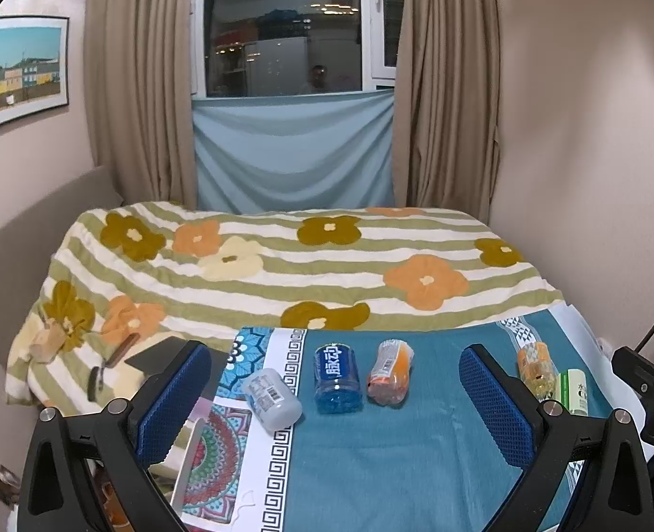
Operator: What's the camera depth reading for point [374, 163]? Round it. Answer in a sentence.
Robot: Looking through the camera, point [374, 163] is about 153 cm away.
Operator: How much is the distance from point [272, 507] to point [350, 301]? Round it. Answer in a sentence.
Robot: The actual distance between point [272, 507] and point [350, 301] is close to 64 cm.
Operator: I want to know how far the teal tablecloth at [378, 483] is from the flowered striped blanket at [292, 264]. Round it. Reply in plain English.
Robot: Straight-line distance, the teal tablecloth at [378, 483] to the flowered striped blanket at [292, 264]: 81 cm.
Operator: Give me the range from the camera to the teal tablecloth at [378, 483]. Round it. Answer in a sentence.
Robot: The teal tablecloth at [378, 483] is at a depth of 29 cm.
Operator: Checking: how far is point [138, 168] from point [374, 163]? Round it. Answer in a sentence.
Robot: The segment joining point [138, 168] and point [374, 163] has a length of 129 cm.
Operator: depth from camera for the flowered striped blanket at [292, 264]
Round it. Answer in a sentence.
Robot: Seen from the camera, the flowered striped blanket at [292, 264] lies at a depth of 102 cm.
